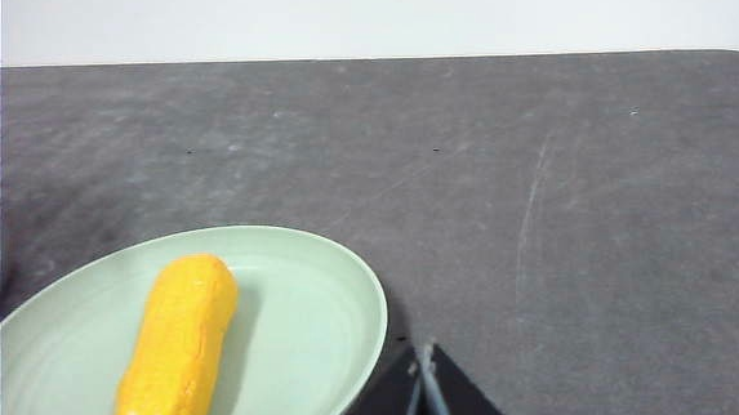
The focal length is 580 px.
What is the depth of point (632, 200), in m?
0.425
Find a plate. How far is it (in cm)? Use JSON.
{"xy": [305, 337], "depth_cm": 31.3}
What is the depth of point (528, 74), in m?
0.680
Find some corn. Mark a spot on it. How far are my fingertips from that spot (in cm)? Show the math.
Where the fingertips would meet: pixel (422, 360), depth ≈ 13.4 cm
Corn: pixel (164, 391), depth ≈ 24.3 cm
Ahead = object depth - fingertip depth = 24.3 - 13.4 = 10.9 cm
Right of the fingertips ≈ -10.7 cm
Down from the fingertips ≈ 3.4 cm
Straight-line distance = sqrt(ahead^2 + right^2 + down^2) = sqrt(10.9^2 + (-10.7)^2 + 3.4^2) = 15.6 cm
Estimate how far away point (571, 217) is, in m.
0.411
